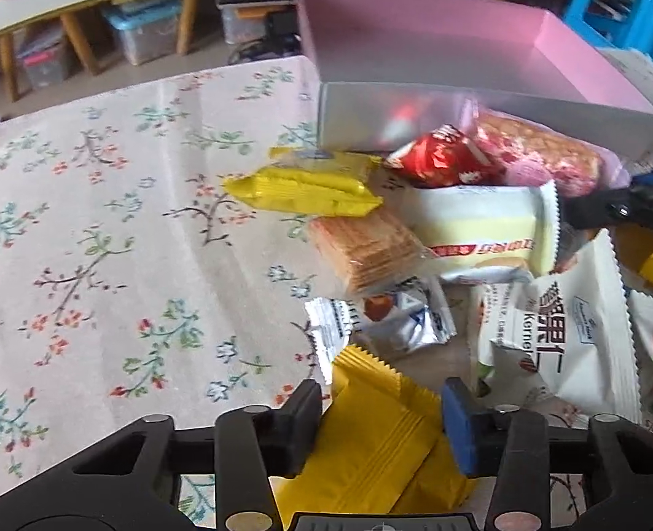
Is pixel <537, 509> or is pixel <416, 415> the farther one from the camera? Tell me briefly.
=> Between pixel <537, 509> and pixel <416, 415>, the one lying at greater depth is pixel <416, 415>.
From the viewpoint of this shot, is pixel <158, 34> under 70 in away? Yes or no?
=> yes
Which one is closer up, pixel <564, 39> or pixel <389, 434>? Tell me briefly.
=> For pixel <564, 39> versus pixel <389, 434>, closer to the camera is pixel <389, 434>.
